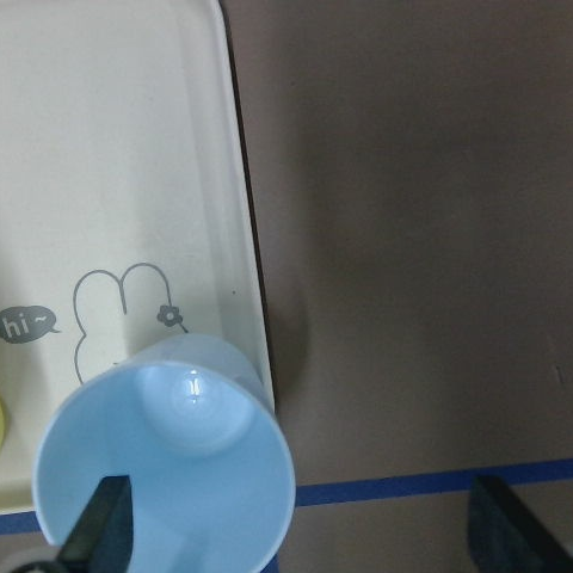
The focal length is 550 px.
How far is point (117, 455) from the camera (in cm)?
21.4
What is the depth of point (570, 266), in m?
0.240
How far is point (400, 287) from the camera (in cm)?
24.1
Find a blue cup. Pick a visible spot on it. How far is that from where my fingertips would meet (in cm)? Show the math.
Where the fingertips would meet: at (306, 487), depth ≈ 16.0 cm
Blue cup: at (179, 418), depth ≈ 24.7 cm
Forward = object depth − fingertip depth = 24.7 − 16.0 = 8.7 cm
Right of the fingertips ≈ -5.0 cm
Down from the fingertips ≈ 0.0 cm
Straight-line distance = √(forward² + right² + down²) = √(8.7² + (-5.0)² + 0.0²) = 10.0 cm
